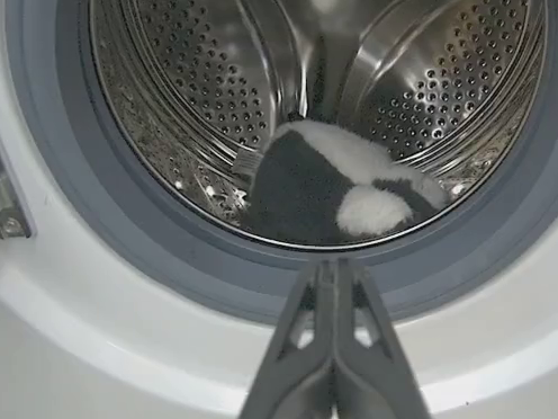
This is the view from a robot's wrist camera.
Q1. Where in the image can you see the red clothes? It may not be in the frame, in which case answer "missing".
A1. missing

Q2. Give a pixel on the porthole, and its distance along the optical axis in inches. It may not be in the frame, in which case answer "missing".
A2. (441, 277), 14in

